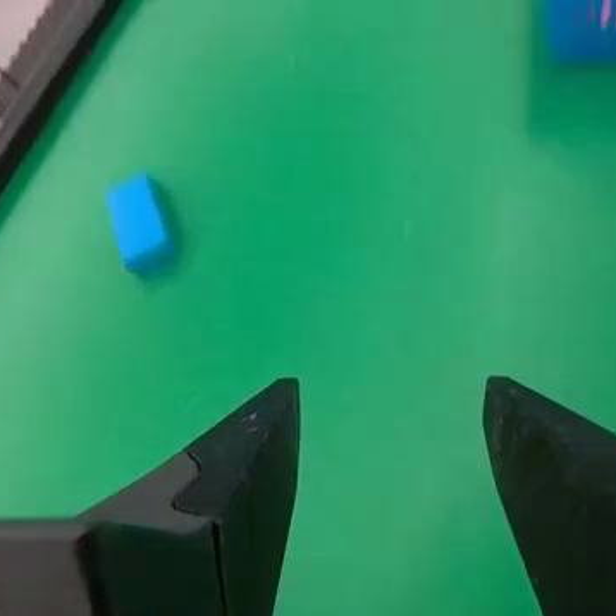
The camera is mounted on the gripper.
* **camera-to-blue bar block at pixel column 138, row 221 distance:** 33.5 centimeters
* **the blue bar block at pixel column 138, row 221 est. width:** 3.2 centimeters
